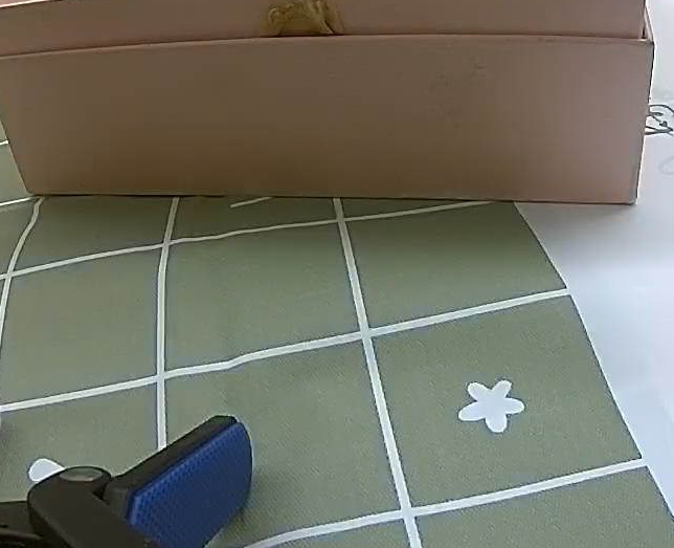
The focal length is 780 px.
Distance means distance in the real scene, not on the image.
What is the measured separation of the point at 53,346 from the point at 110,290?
0.023 m

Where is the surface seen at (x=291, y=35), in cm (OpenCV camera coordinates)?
(-1.3, -6.2, 19.9)

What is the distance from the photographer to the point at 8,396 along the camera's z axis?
0.183 metres

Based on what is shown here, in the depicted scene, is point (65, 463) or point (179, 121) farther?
point (179, 121)

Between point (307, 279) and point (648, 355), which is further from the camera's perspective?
point (307, 279)

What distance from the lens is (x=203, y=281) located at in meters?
0.205

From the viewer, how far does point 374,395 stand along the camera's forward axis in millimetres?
168

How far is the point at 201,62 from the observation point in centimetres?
20.9

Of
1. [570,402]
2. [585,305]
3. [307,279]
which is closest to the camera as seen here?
[570,402]

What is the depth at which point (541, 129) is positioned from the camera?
0.651 feet

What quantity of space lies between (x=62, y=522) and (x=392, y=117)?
15.1 cm

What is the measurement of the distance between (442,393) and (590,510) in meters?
0.042

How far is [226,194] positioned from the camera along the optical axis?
23.5 centimetres

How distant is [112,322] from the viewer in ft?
0.650

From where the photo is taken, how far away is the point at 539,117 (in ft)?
0.646

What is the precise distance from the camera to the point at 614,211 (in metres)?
0.205

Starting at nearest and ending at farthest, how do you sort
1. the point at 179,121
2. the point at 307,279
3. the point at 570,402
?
the point at 570,402
the point at 307,279
the point at 179,121

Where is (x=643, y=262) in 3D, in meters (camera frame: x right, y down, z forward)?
(0.077, -0.003, 0.187)

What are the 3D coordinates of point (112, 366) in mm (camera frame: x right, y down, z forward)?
(-56, 22, 186)

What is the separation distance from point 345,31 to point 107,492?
0.137m

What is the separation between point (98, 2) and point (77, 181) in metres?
0.063

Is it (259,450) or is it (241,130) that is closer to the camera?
(259,450)
